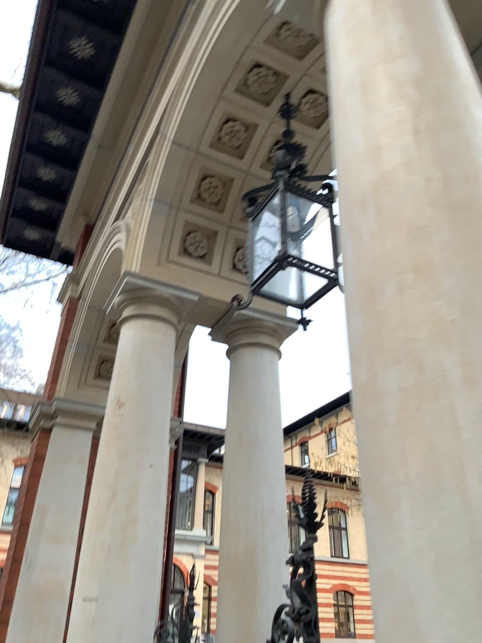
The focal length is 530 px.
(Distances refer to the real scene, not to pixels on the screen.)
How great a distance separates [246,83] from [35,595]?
401 cm

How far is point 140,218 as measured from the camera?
345cm

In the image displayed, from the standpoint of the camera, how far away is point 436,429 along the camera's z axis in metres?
0.78

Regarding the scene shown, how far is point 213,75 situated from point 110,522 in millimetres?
2490

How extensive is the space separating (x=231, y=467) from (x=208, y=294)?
42.2 inches

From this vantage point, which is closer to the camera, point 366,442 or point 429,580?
point 429,580

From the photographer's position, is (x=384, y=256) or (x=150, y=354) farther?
(x=150, y=354)

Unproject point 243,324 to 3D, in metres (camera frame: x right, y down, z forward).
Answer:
(0.02, 0.06, 3.44)

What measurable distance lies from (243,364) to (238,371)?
6 cm

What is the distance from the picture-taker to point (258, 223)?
2.72 meters

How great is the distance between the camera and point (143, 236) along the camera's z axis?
3.38m

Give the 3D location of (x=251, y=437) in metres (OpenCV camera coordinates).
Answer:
(0.06, 0.70, 3.07)

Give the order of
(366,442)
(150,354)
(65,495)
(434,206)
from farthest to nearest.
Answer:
(65,495) → (150,354) → (434,206) → (366,442)

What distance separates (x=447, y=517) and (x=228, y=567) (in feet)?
7.63

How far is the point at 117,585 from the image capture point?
241 centimetres

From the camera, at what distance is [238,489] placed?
9.62 feet

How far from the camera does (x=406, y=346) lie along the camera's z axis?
2.86 feet

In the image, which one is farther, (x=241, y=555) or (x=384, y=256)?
(x=241, y=555)

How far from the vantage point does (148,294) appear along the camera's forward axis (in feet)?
10.6

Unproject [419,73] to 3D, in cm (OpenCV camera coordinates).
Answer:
(40, -54, 118)

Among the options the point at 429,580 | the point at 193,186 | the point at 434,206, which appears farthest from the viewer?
the point at 193,186

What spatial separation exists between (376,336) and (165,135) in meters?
2.80

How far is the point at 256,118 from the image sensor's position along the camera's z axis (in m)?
3.32
